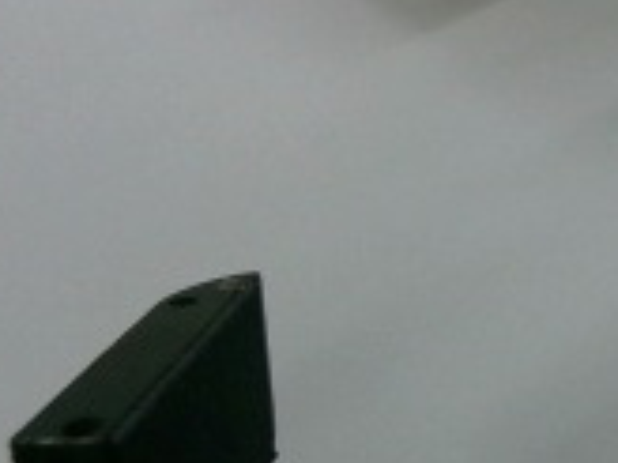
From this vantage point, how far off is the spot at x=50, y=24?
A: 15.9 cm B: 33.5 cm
B
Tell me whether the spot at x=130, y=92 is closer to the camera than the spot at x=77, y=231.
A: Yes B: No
B
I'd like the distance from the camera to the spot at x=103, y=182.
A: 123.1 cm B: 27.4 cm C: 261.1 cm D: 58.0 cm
B
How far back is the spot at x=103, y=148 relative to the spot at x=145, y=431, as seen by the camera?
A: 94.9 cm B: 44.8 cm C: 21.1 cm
C
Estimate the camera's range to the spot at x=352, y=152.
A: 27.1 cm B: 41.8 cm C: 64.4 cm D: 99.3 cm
A
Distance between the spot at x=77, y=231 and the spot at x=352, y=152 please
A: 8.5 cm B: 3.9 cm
A
